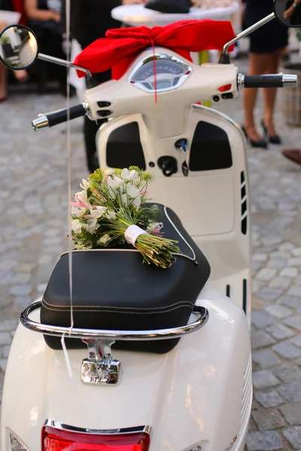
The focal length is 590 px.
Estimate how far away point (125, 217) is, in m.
1.679
